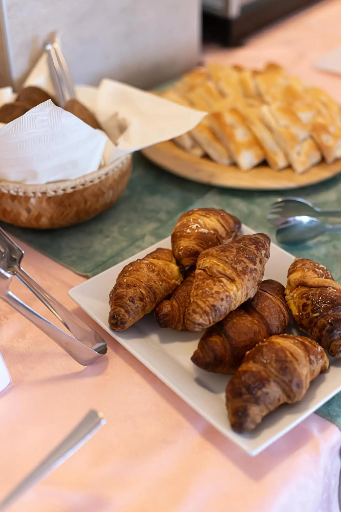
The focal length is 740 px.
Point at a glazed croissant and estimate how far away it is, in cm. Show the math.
Pixel: (272, 378)
Edge pixels: (229, 415), (315, 341)
Apparent size = sqrt((315 - 229)^2 + (415 - 341)^2) = 113 px
True size: about 10.7 cm
Distance from the camera = focal length * true size / apparent size = 740 * 10.7 / 113 = 70.1 cm
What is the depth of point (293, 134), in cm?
107.2
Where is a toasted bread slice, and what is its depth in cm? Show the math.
Pixel: (291, 138)
Edge pixels: (266, 105), (312, 165)
Apparent size = sqrt((312 - 266)^2 + (165 - 105)^2) = 76 px
True size: about 11.1 cm
Distance from the camera = focal length * true size / apparent size = 740 * 11.1 / 76 = 108.1 cm
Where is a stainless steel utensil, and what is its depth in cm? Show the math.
Pixel: (59, 72)
Edge pixels: (50, 39), (66, 102)
Apparent size = sqrt((66 - 50)^2 + (102 - 39)^2) = 65 px
True size: about 9.5 cm
Distance from the camera = focal length * true size / apparent size = 740 * 9.5 / 65 = 108.2 cm
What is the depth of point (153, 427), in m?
0.749
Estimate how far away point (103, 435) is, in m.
0.744
